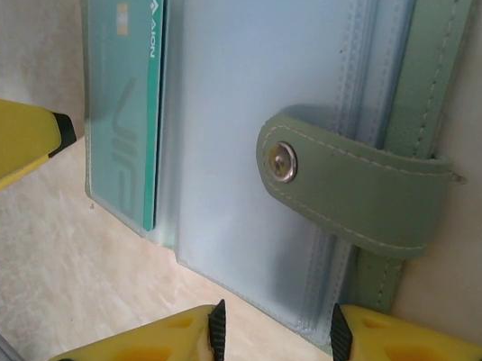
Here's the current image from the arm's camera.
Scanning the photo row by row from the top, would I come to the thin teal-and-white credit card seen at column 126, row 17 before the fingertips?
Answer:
Yes.
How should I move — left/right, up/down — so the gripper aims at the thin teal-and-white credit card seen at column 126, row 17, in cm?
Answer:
Pointing the fingers straight at the thin teal-and-white credit card seen at column 126, row 17 calls for a shift of 5.4 centimeters left and 7.3 centimeters up.
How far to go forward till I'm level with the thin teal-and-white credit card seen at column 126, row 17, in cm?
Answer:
Looking down the gripper's axis, the fingertips are behind the thin teal-and-white credit card seen at column 126, row 17 by 7.3 centimeters.
